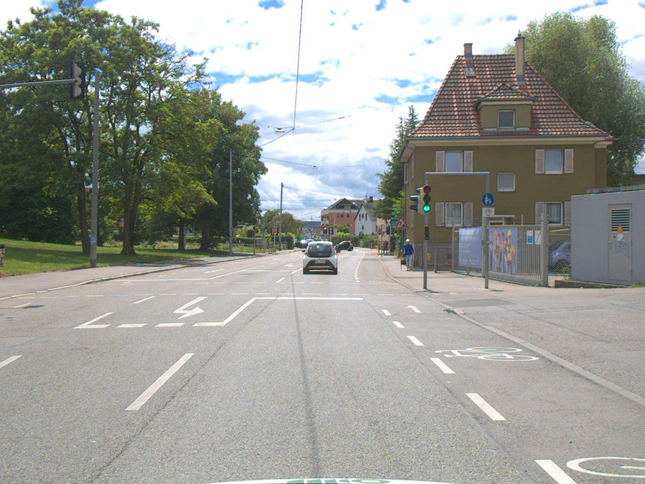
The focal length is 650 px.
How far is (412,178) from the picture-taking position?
40.9 meters

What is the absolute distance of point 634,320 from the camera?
1206cm

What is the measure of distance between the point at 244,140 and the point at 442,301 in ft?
188

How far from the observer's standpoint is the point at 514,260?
24401 mm

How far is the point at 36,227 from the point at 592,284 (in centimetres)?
6561

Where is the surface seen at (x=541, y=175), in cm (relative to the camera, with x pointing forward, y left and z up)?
(3627, -1209, 350)

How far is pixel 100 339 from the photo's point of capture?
10.9 metres

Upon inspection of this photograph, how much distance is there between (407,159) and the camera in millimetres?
43103

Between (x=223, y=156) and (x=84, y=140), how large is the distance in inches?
748

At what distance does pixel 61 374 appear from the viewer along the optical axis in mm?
7766

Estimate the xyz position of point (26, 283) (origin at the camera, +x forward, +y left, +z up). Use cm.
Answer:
(2466, 1134, -152)

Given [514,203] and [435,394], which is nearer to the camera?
[435,394]

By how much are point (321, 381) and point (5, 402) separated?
325cm

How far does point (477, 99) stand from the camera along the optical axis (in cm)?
3847

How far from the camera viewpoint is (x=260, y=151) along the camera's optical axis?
73.4 meters

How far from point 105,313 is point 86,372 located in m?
7.53

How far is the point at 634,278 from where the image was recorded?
19274mm

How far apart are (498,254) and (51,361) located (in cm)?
2006

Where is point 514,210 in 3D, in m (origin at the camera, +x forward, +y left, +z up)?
(36.36, -10.60, 1.66)

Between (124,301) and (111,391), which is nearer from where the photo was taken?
(111,391)

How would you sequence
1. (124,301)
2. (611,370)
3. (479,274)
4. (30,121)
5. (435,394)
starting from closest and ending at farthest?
(435,394)
(611,370)
(124,301)
(479,274)
(30,121)

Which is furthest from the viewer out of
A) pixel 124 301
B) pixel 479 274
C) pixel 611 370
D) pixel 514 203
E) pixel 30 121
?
pixel 30 121

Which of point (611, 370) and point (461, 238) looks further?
point (461, 238)
